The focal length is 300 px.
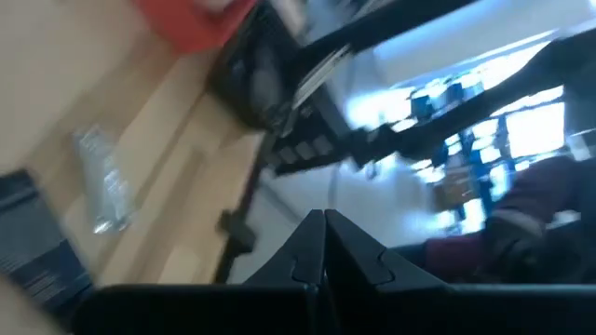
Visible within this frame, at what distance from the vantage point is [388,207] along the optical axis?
3.387m

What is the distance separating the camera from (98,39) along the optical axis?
0.252 meters

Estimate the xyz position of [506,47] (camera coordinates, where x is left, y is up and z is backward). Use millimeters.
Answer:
(-2499, 1485, -3614)

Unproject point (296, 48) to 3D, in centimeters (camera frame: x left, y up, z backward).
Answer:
(0.5, 19.1, -47.3)

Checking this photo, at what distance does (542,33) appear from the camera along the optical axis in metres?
3.445

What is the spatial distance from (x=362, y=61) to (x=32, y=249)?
406.8 centimetres

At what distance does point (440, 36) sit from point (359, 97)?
4.725 feet

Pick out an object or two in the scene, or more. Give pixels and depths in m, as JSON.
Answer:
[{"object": "silvery packet", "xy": [102, 182], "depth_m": 0.232}, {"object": "blue packet", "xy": [28, 233], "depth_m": 0.183}]

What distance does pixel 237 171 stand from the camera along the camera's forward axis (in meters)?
0.359

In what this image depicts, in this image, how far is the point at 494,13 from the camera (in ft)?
11.503

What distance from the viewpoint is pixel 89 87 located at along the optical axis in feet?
0.781

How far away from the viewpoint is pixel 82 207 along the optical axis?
21.6cm

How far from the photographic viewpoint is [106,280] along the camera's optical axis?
22.0cm

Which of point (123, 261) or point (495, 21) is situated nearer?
point (123, 261)

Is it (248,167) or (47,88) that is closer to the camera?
(47,88)

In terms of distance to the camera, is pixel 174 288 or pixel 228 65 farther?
pixel 228 65

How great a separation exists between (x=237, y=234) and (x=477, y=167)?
4914mm

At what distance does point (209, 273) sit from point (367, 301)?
269mm
